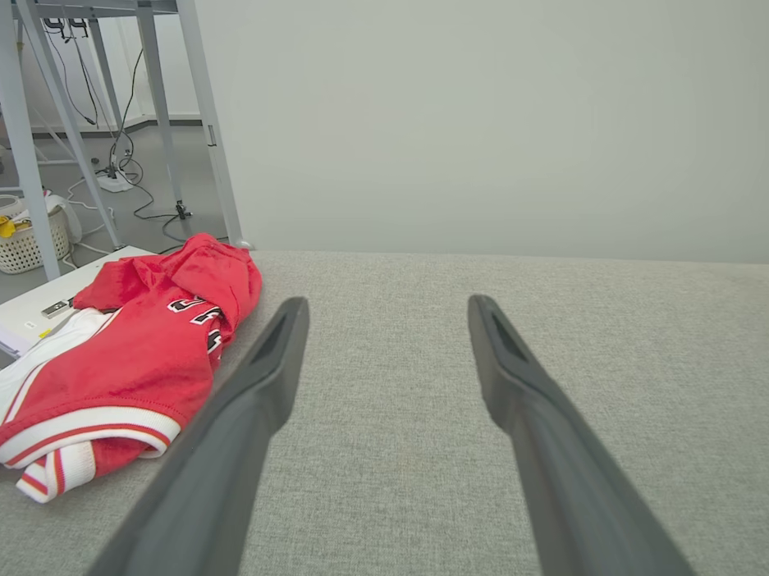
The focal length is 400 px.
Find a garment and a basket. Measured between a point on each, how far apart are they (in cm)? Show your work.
Garment: pixel (101, 407), depth ≈ 21.3 cm
Basket: pixel (14, 255), depth ≈ 103.2 cm
Gap across the image ≈ 81.5 cm
Depth gap = 103.2 - 21.3 = 81.9 cm
Distance = √(gap across the image² + depth gap²) = √(81.5² + 81.9²) = 115.5 cm
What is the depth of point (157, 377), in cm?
22.9
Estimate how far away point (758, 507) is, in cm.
19.4
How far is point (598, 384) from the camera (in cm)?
26.4
